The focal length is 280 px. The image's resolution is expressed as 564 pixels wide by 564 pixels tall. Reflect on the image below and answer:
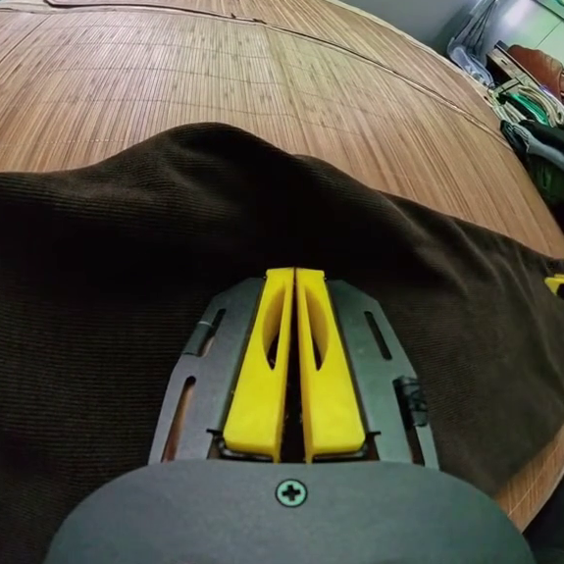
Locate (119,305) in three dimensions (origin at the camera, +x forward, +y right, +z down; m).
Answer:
(0.122, -0.079, 0.012)

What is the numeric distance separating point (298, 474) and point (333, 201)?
15.7cm

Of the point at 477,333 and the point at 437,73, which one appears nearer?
the point at 477,333

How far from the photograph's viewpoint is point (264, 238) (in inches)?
6.34

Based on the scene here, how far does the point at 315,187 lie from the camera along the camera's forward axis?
169mm

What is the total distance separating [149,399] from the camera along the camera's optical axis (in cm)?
11.2

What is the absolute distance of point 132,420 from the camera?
106mm

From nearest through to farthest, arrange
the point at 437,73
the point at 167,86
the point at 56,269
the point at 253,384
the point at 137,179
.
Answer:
the point at 253,384, the point at 56,269, the point at 137,179, the point at 167,86, the point at 437,73

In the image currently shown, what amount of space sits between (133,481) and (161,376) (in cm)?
7.7

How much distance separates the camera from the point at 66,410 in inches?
3.71

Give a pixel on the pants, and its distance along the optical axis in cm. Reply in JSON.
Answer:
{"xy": [42, 308], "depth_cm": 10.4}

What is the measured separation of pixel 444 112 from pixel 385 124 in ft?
1.095

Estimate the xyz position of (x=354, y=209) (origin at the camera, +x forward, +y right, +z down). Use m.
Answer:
(0.178, 0.048, -0.048)

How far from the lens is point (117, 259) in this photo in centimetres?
12.3

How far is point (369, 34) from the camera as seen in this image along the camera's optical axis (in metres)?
0.624

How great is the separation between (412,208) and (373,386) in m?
0.210

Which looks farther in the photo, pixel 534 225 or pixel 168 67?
pixel 534 225

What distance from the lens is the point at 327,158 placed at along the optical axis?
0.253m
